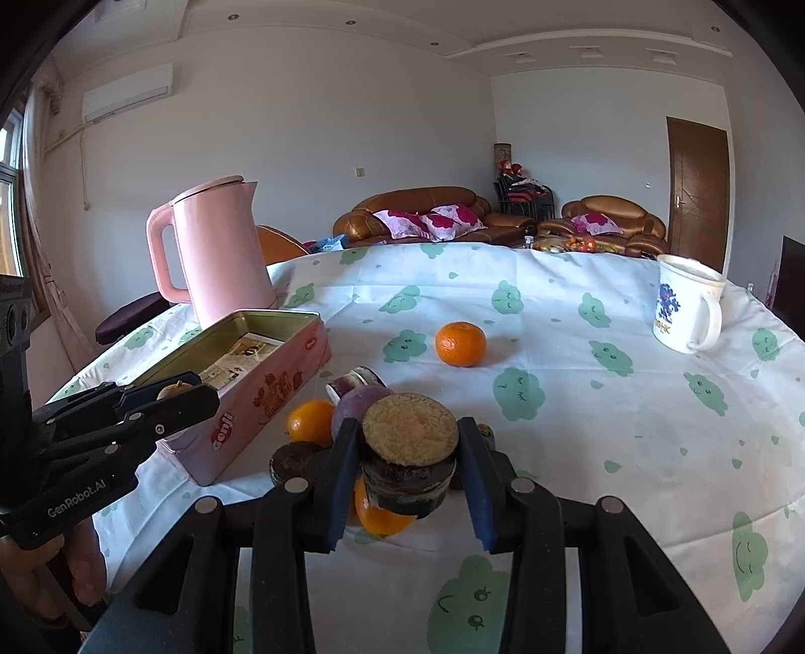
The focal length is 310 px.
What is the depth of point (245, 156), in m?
1.91
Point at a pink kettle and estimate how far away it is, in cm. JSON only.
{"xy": [211, 217], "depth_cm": 33.8}
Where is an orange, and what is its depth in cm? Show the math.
Pixel: (459, 341)
Endpoints: (434, 344), (485, 344)
Apparent span = 485 - 434 = 51 px
Actual span: about 4.7 cm
Depth = focal length * actual span / apparent span = 310 * 4.7 / 51 = 28.6 cm
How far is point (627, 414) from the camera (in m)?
0.20
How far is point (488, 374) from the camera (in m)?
0.27
